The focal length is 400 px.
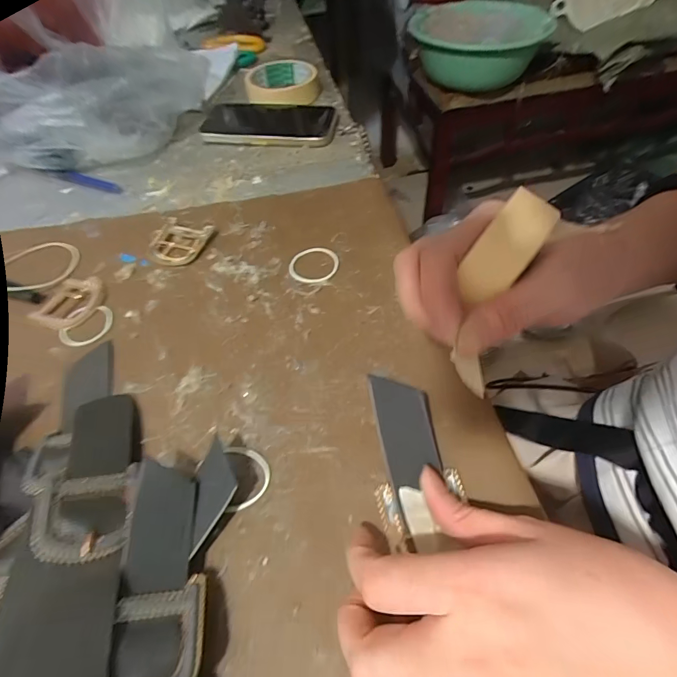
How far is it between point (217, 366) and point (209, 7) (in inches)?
29.45

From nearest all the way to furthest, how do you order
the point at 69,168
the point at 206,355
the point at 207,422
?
the point at 207,422
the point at 206,355
the point at 69,168

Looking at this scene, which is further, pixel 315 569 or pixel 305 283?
pixel 305 283

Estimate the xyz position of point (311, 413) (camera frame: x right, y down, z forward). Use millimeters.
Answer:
(-18, 49, 261)

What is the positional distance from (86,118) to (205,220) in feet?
0.50

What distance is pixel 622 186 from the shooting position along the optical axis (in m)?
1.24

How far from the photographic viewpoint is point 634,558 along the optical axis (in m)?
0.16

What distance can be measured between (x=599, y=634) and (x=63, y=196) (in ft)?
1.83

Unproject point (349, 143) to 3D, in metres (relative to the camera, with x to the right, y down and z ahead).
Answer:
(0.013, -0.221, 0.455)

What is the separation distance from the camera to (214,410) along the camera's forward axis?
26.6cm

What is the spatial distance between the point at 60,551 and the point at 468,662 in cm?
18.3

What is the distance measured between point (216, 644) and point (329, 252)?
0.896ft

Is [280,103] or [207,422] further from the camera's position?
[280,103]

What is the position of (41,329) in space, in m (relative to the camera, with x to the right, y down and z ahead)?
(-0.232, -0.007, 0.313)

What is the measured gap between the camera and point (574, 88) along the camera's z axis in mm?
997

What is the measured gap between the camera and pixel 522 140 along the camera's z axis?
114.0 cm

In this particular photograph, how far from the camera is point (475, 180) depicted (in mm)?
1532

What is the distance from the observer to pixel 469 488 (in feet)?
0.74

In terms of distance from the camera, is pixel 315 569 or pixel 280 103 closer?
pixel 315 569

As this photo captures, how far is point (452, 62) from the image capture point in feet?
2.81

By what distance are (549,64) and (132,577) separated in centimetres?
127.2

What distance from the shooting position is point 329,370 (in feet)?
0.91

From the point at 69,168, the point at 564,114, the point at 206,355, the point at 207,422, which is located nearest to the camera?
the point at 207,422
